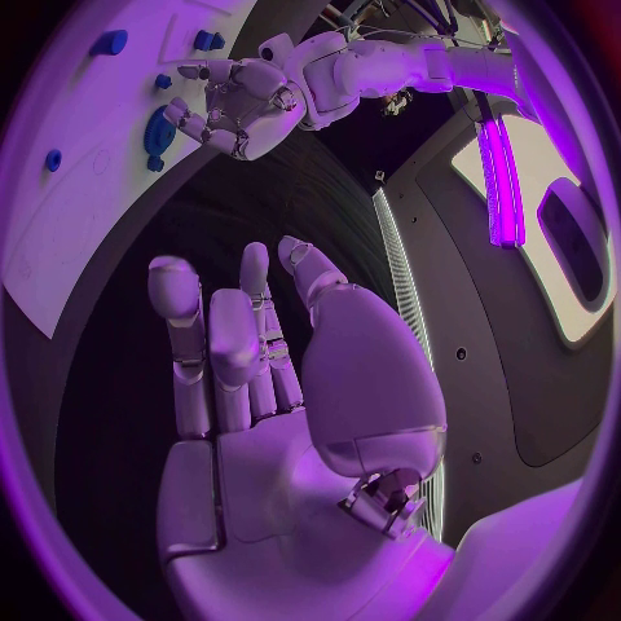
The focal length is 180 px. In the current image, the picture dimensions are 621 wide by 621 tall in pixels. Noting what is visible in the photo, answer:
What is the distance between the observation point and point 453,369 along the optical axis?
3.678 feet

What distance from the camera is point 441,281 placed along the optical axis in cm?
141.0

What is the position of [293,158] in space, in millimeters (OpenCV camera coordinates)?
(-123, -1140, 1393)

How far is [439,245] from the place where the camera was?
58.95 inches

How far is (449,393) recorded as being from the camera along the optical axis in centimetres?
109.2

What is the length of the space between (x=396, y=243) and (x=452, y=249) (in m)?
0.824

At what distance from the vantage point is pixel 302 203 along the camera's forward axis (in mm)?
1264

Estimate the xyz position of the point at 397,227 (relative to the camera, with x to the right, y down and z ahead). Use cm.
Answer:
(128.8, -93.5, 213.7)

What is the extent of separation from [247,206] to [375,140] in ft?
8.190

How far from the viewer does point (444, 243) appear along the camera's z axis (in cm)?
143.7

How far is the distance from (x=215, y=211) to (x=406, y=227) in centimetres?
222.4

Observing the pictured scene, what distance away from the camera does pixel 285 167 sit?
1.266 metres

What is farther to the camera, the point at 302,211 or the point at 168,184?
the point at 302,211

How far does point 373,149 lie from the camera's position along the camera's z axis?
87.08 inches

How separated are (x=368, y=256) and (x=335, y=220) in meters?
0.490

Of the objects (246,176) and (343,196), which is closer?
(246,176)

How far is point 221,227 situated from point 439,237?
2.043 meters

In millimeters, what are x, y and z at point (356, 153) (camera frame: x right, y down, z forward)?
(801, -2005, 2275)

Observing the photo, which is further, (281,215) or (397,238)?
(397,238)

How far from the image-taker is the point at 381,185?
2.614m

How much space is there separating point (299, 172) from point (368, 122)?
1711mm

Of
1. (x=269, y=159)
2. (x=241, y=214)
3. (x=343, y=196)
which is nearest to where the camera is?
(x=241, y=214)

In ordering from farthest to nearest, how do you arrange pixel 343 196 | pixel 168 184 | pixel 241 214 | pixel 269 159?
pixel 343 196, pixel 269 159, pixel 241 214, pixel 168 184
